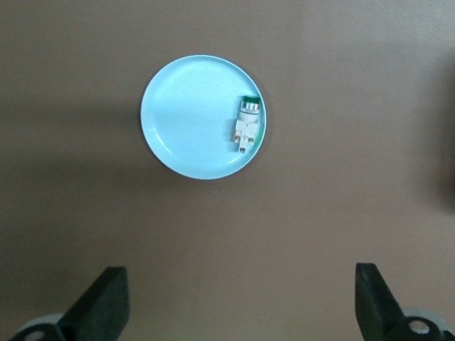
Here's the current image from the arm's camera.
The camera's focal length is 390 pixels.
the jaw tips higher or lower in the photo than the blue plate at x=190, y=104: lower
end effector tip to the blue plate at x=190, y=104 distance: 44 centimetres
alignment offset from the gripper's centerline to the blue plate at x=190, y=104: 11 centimetres to the left / 6 centimetres up
